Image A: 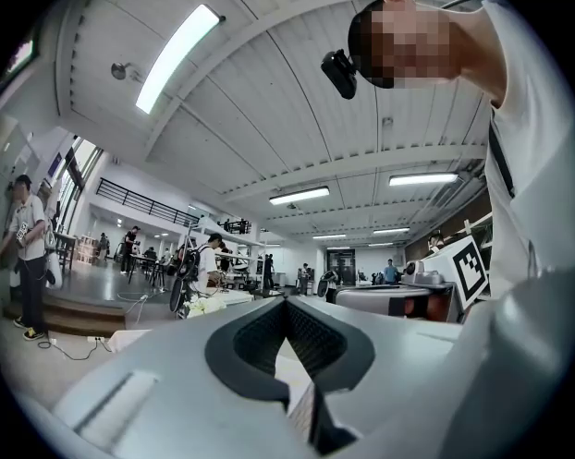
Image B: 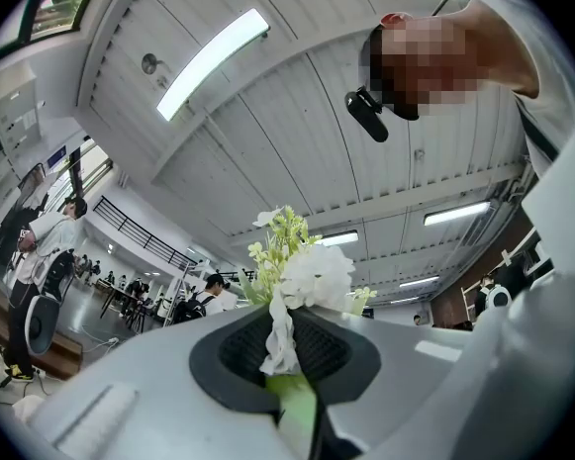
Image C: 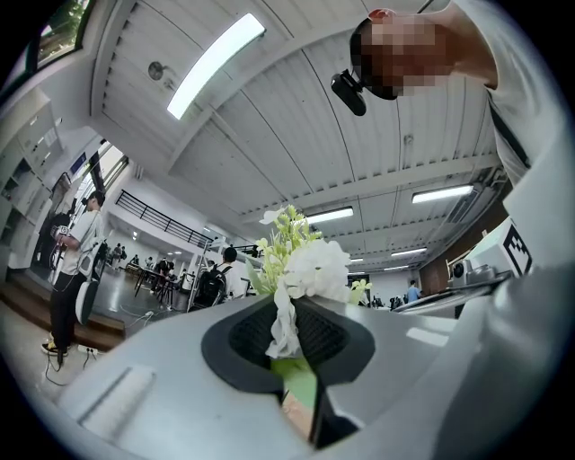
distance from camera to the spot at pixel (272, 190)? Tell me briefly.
2.46 m, roughly.

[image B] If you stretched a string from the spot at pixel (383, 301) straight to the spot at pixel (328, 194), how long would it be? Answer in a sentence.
It comes to 5.11 m.

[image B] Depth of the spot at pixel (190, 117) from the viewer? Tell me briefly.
Looks like 1.27 m.

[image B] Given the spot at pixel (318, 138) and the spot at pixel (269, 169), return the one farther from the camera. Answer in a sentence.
The spot at pixel (269, 169) is the farther one.

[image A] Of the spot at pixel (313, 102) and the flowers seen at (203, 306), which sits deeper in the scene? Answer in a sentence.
That's the spot at pixel (313, 102).

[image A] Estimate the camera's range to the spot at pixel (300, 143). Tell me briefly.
1.81 m from the camera.

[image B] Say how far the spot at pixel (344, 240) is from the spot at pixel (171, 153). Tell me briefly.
Approximately 2.63 m.

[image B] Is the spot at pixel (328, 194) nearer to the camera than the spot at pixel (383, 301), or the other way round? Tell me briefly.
Looks like the spot at pixel (328, 194).

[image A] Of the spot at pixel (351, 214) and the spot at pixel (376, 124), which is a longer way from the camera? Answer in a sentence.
I'd go with the spot at pixel (351, 214).

